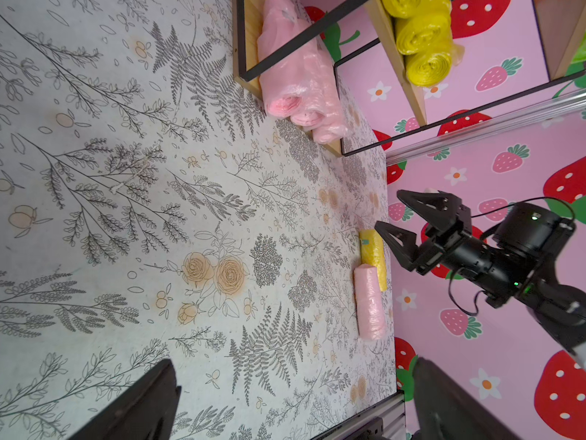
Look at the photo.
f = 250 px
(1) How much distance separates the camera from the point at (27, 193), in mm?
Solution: The range from the camera to the point at (27, 193) is 156 mm.
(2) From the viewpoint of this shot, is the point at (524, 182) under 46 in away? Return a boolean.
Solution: true
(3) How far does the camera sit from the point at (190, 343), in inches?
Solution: The point at (190, 343) has a depth from the camera of 8.6 in.
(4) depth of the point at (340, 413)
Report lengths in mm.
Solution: The estimated depth of the point at (340, 413) from the camera is 391 mm.
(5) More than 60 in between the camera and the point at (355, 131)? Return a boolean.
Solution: false
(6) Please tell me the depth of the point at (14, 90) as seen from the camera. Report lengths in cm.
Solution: The camera sees the point at (14, 90) at a depth of 15.9 cm.
